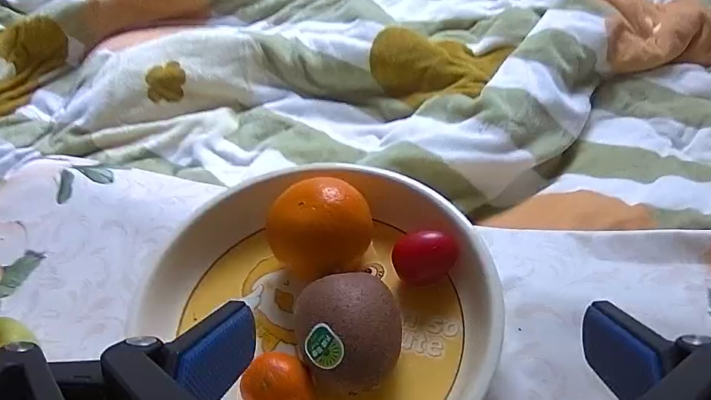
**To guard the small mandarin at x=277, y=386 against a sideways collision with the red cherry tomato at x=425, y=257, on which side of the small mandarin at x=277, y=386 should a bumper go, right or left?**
right

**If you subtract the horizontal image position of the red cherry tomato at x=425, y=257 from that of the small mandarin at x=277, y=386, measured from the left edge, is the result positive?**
no

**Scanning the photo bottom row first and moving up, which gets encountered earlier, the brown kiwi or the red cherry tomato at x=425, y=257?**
the brown kiwi

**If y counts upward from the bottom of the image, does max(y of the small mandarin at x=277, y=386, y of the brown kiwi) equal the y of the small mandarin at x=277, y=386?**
no

